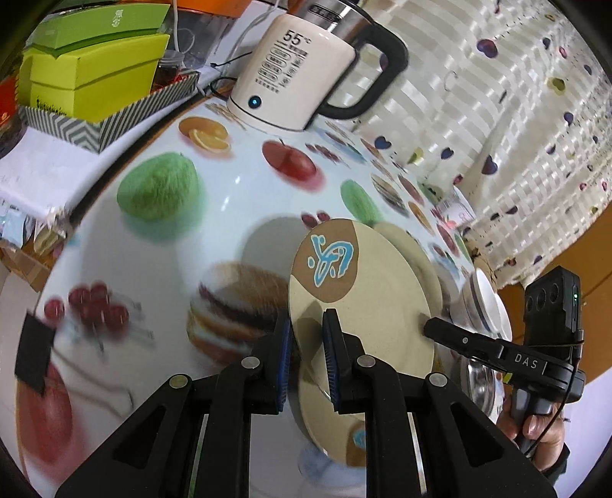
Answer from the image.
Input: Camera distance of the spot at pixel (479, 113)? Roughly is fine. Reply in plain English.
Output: The estimated depth of the spot at pixel (479, 113) from the camera is 43 centimetres.
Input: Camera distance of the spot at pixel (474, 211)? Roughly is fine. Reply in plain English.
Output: The estimated depth of the spot at pixel (474, 211) from the camera is 60 centimetres.
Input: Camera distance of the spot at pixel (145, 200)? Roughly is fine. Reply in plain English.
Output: The estimated depth of the spot at pixel (145, 200) from the camera is 16 centimetres.
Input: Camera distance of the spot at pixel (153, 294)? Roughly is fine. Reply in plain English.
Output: The estimated depth of the spot at pixel (153, 294) from the camera is 13 centimetres.
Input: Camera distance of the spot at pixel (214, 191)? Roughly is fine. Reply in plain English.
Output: The estimated depth of the spot at pixel (214, 191) from the camera is 20 centimetres.
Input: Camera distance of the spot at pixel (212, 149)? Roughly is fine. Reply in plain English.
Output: The estimated depth of the spot at pixel (212, 149) from the camera is 23 centimetres.
